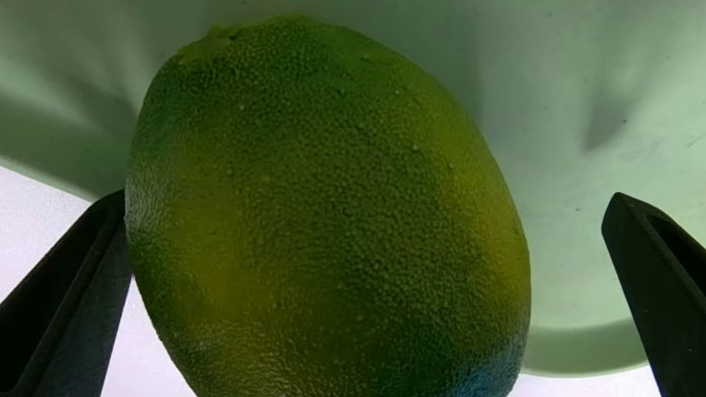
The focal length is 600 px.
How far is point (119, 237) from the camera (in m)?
0.10
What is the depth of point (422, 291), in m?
0.08
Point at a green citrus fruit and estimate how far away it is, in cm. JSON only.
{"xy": [325, 244], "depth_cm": 7.6}
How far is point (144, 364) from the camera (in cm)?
20.3
